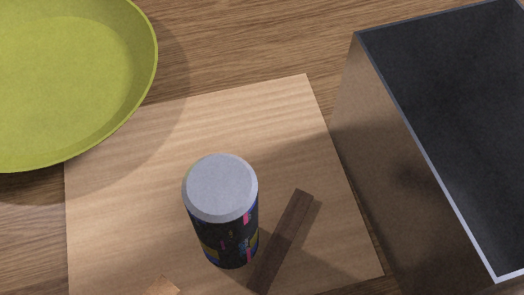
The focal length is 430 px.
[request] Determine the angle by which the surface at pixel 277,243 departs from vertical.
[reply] about 90 deg
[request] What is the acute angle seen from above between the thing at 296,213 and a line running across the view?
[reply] about 63 deg
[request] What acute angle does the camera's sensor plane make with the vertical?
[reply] about 61 deg
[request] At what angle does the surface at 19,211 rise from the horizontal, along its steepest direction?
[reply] about 0 deg
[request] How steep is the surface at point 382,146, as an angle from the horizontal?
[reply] about 90 deg
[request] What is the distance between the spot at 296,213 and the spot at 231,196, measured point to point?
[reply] about 14.2cm
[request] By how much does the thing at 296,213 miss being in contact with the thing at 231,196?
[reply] about 0.6cm
